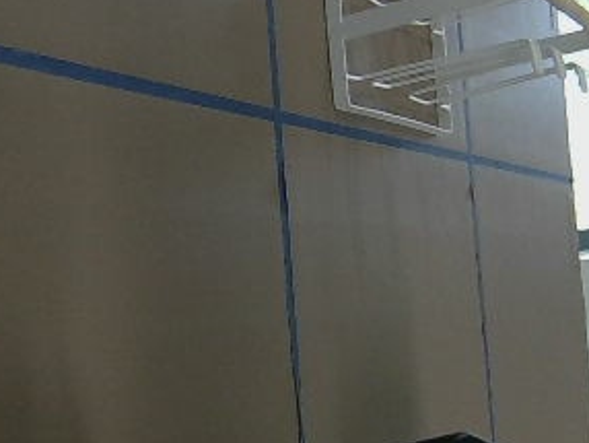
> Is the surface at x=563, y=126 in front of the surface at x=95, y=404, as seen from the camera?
No
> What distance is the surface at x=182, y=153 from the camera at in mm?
Roughly 634 mm
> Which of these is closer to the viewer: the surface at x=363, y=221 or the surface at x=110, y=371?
The surface at x=110, y=371
